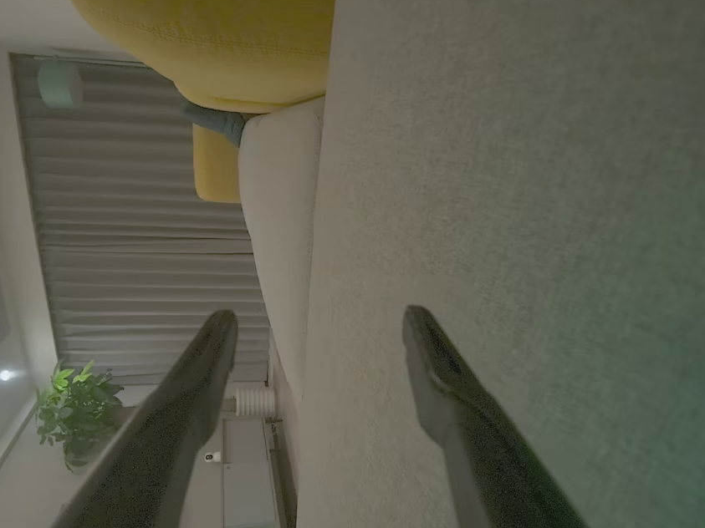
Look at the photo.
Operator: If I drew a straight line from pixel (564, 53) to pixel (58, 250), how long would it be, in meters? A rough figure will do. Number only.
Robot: 4.35
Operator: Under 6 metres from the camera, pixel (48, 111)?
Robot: Yes
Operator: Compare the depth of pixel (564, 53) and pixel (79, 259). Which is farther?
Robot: pixel (79, 259)
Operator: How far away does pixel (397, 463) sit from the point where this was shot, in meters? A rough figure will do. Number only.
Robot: 0.21
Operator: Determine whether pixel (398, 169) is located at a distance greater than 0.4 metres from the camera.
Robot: No
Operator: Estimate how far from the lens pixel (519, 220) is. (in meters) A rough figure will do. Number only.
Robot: 0.14
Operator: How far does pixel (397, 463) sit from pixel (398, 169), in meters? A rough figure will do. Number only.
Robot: 0.15
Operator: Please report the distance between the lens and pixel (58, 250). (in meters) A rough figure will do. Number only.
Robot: 3.51
